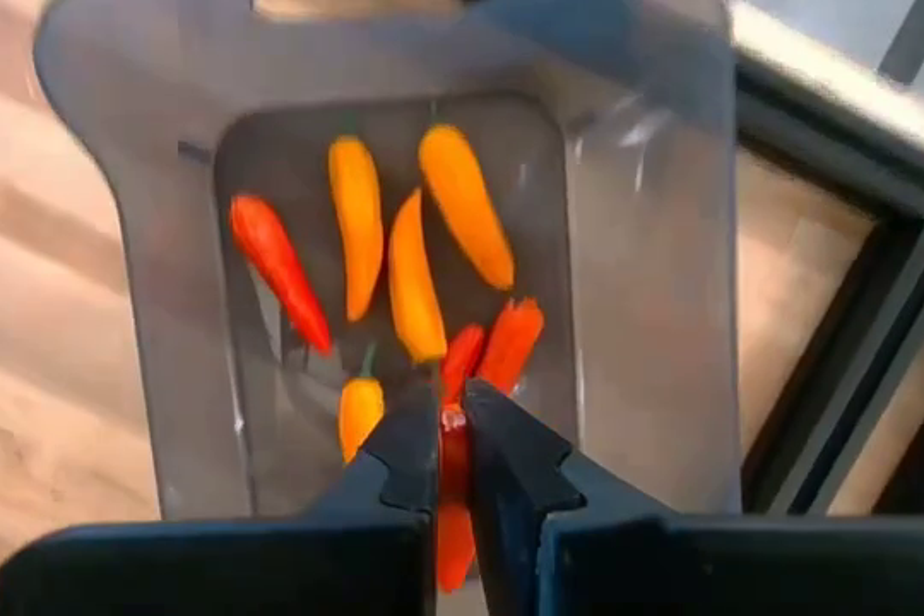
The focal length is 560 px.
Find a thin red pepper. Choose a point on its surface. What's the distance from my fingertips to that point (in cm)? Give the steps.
Where the fingertips would meet: pixel (461, 404), depth ≈ 10.9 cm
Thin red pepper: pixel (262, 238), depth ≈ 18.0 cm
Ahead = object depth - fingertip depth = 18.0 - 10.9 = 7.1 cm
Right of the fingertips ≈ -5.7 cm
Down from the fingertips ≈ -4.2 cm
Total distance = sqrt(ahead^2 + right^2 + down^2) = sqrt(7.1^2 + (-5.7)^2 + (-4.2)^2) = 10.0 cm
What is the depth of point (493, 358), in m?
0.18
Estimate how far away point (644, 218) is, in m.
0.20
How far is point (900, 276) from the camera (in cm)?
18.3
